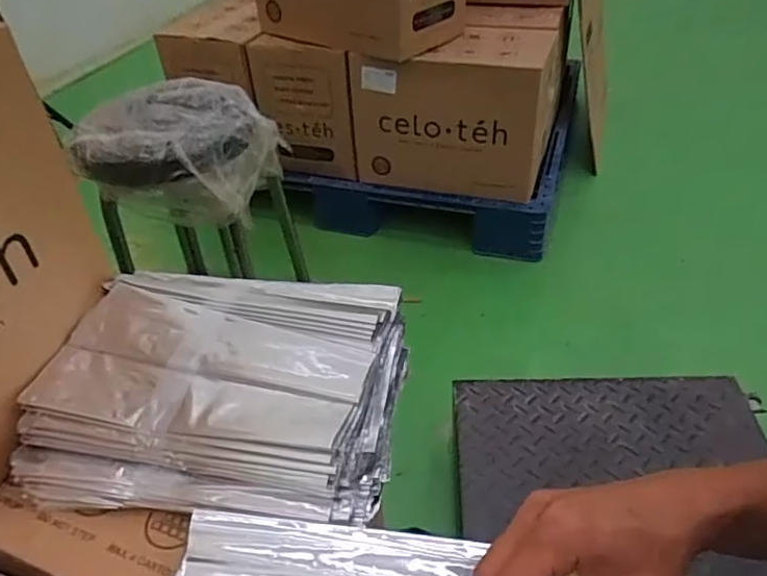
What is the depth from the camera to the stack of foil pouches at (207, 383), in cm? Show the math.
Opposite edges: (18, 398), (392, 418)
True span across the view ~ 34.4 cm
Apparent span = sqrt((392 - 18)**2 + (418 - 398)**2) = 375 px
Focal length ~ 600 px
Depth = focal length * true span / apparent span = 600 * 34.4 / 375 = 55.0 cm
